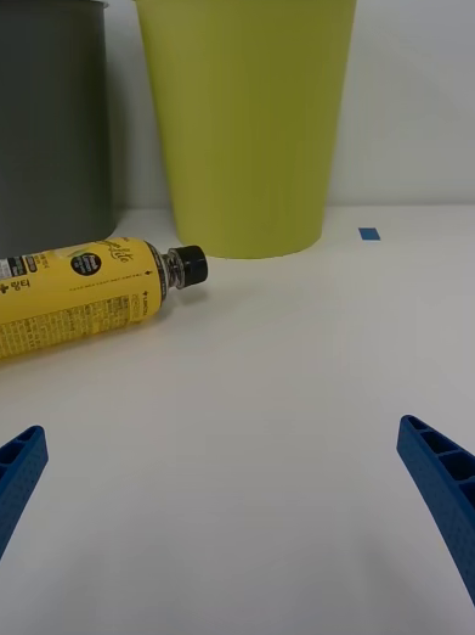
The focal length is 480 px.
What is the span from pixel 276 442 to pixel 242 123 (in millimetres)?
274

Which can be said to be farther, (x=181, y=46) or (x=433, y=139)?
(x=433, y=139)

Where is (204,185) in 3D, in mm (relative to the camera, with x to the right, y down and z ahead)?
(-31, -123, 440)

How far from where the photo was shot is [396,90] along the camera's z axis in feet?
1.786

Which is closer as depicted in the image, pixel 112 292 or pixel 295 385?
pixel 295 385

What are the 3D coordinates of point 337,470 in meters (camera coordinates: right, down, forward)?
(0.049, 0.074, 0.237)

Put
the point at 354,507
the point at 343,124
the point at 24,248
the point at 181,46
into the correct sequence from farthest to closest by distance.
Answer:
1. the point at 343,124
2. the point at 24,248
3. the point at 181,46
4. the point at 354,507

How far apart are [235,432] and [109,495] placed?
72mm

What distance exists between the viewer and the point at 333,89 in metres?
0.419

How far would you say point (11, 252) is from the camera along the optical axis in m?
0.481

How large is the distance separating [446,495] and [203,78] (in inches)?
14.53

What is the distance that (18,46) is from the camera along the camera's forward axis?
0.380 m

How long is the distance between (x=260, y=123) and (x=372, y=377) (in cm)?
23.5

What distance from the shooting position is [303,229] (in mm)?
474

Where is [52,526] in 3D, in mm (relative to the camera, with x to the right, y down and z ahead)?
(-82, 92, 211)

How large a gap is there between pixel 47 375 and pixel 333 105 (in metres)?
0.338

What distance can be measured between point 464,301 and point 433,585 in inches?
9.92

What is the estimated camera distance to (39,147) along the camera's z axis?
0.431 m

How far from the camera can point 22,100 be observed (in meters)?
0.404

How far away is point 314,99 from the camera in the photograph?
407 millimetres

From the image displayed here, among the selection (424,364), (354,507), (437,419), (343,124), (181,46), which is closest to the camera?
(354,507)

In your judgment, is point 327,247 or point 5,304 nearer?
point 5,304

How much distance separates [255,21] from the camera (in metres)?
0.355
